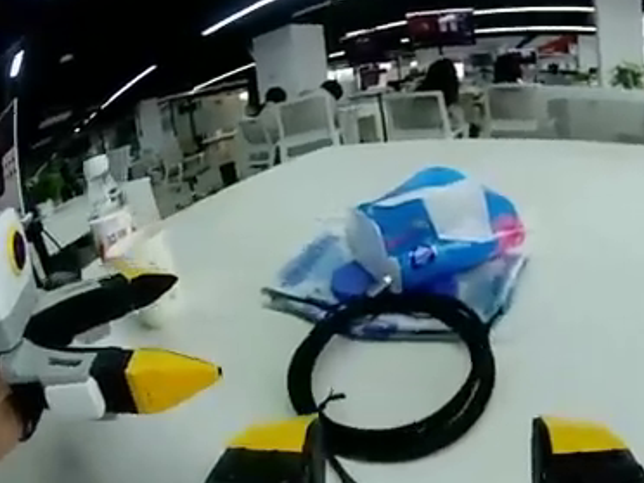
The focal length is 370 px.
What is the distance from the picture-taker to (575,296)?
23.6 centimetres

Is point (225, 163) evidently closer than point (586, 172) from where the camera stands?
No

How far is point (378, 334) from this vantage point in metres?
0.255

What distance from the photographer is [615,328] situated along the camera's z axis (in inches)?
7.48

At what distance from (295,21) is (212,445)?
233.99 inches

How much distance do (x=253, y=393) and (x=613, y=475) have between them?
22.3 centimetres

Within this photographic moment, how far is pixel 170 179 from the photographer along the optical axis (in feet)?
15.013

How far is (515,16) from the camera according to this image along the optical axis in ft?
13.512

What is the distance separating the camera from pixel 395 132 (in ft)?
9.115

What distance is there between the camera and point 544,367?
18.6 centimetres

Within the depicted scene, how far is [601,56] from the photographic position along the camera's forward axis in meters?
3.407

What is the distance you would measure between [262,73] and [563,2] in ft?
15.096

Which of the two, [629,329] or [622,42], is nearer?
[629,329]

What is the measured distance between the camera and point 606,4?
3.044 m

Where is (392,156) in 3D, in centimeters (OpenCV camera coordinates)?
(16.7, -21.0, 87.6)

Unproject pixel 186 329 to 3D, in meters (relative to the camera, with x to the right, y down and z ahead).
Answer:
(-0.137, 0.082, 0.337)

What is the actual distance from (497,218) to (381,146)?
81.2 centimetres

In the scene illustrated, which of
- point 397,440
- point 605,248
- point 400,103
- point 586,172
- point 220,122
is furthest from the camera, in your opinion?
point 220,122

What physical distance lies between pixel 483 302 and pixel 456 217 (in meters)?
0.083

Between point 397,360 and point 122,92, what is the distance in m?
6.306

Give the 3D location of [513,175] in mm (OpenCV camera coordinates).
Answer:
(324, -119, 563)

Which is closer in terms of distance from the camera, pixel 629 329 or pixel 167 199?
pixel 629 329

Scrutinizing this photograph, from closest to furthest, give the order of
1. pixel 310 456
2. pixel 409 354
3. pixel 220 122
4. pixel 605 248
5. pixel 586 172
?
pixel 310 456
pixel 409 354
pixel 605 248
pixel 586 172
pixel 220 122
